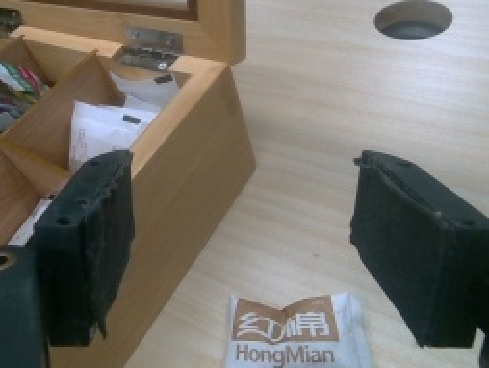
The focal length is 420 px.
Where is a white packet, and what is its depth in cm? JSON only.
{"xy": [301, 341], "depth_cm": 15.9}
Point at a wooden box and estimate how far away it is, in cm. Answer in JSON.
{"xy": [193, 160], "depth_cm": 18.3}
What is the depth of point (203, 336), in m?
0.184
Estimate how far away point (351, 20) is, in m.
0.308
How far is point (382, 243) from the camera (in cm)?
8.5
